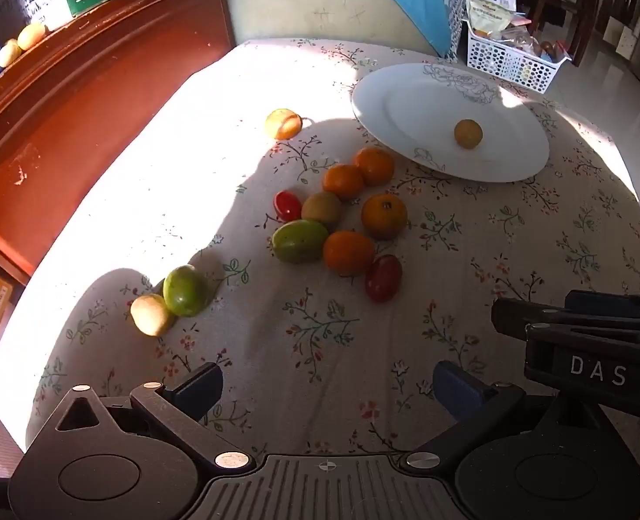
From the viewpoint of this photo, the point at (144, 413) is 7.5 centimetres away.
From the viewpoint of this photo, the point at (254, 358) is 18.0 centimetres away.
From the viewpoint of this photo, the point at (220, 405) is 16.5 centimetres away.
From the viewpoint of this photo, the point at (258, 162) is 27.3 centimetres away.
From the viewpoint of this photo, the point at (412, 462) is 5.7 centimetres away.
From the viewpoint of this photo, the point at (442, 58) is 35.8 centimetres away.
